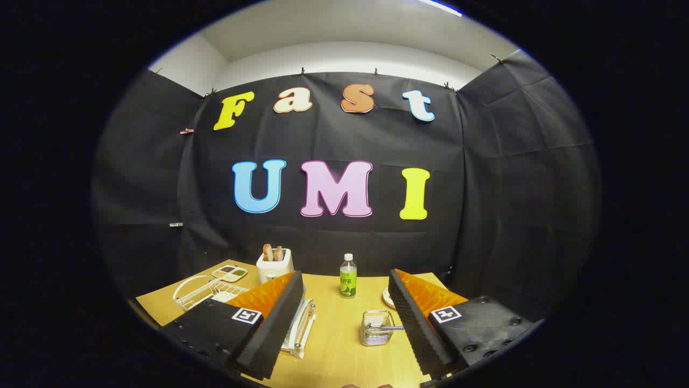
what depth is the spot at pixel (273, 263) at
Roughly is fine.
roughly 0.54 m

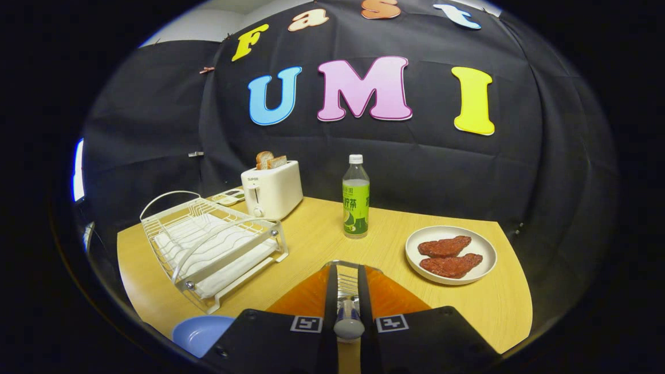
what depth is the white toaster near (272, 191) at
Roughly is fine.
roughly 0.48 m

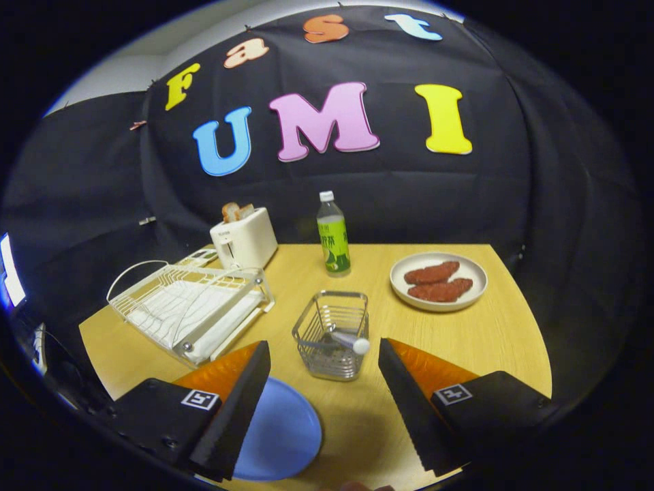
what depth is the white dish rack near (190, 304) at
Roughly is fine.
roughly 0.46 m

